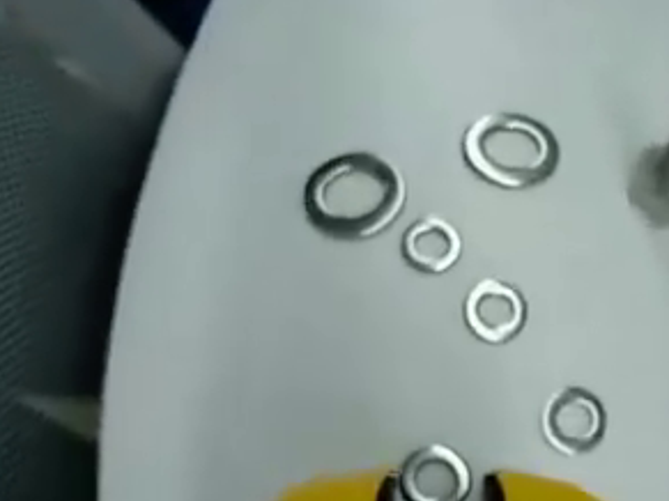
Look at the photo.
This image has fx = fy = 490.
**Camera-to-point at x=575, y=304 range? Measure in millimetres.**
Approximately 137 mm.

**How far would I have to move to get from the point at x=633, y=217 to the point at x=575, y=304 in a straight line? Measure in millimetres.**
Approximately 43 mm.

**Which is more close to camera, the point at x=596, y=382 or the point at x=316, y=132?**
The point at x=596, y=382.

